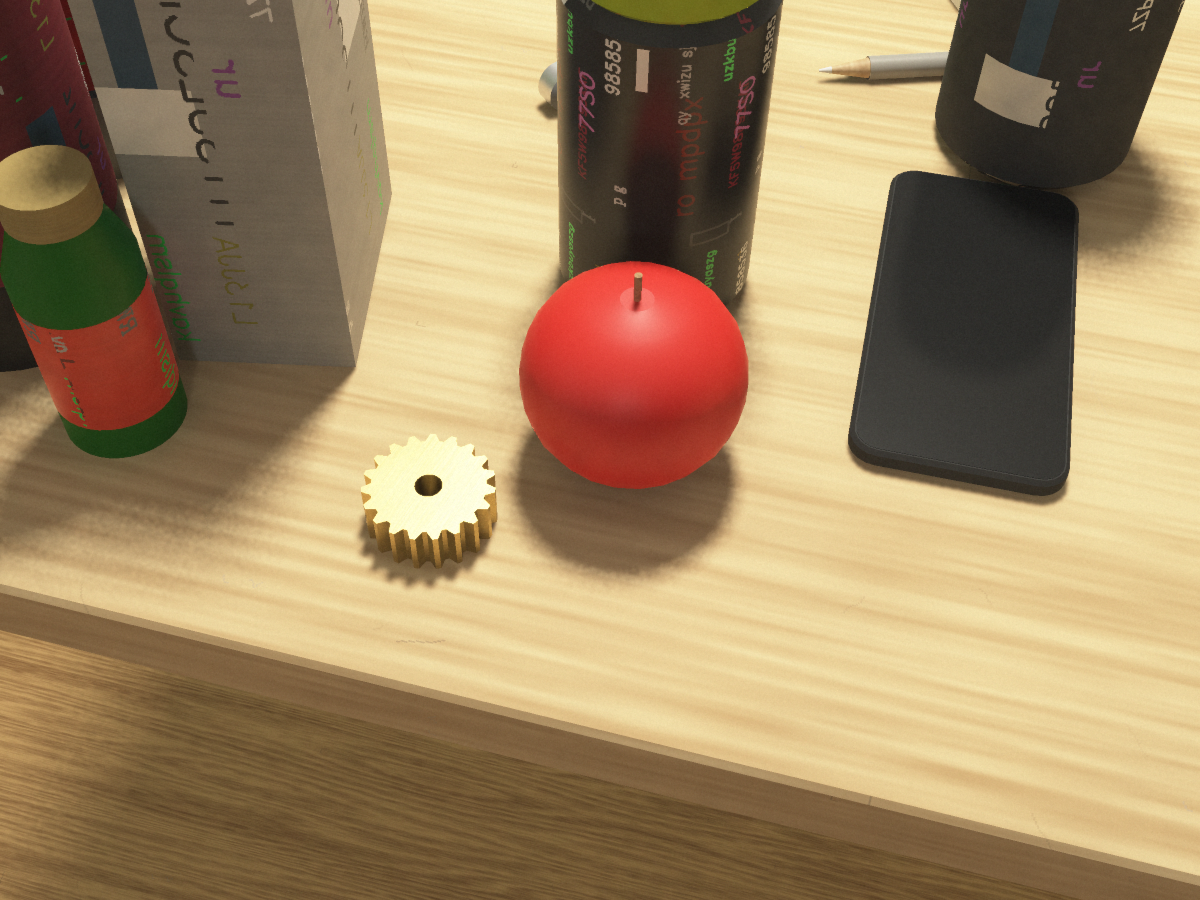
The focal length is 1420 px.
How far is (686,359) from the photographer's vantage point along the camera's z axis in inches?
17.15

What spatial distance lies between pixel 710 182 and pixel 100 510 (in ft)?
0.758

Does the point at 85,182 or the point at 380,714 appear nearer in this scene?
the point at 85,182

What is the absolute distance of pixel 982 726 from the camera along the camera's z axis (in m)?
0.427

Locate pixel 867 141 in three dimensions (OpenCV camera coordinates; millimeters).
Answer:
(114, -131, 604)

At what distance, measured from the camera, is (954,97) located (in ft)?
1.899

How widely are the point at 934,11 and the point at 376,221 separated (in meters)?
0.295

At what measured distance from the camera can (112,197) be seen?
1.667ft

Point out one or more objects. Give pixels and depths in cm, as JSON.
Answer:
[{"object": "bottle", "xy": [87, 305], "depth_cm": 43.5}]

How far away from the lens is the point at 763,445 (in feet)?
1.627

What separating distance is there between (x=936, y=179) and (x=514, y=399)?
0.202 meters

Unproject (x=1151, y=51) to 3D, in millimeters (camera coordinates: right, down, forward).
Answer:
(208, -150, 536)

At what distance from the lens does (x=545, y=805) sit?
1154 millimetres

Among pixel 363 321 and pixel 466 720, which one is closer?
pixel 466 720

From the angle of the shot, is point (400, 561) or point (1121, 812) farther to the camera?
point (400, 561)

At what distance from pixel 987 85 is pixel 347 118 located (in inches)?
9.87

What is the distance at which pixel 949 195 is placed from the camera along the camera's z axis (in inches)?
22.43

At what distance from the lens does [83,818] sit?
1.141m
